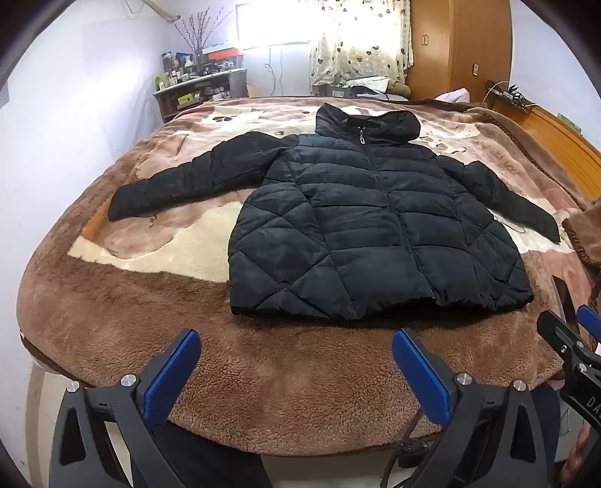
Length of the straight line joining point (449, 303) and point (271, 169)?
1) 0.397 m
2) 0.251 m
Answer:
1
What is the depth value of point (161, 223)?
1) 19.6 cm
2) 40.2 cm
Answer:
2
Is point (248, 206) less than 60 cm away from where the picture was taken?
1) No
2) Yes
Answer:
2
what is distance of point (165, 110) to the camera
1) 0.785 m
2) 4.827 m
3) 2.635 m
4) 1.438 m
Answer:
4
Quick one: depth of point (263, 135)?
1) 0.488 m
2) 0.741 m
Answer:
1
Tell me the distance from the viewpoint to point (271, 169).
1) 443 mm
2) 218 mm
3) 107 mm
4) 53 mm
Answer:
1
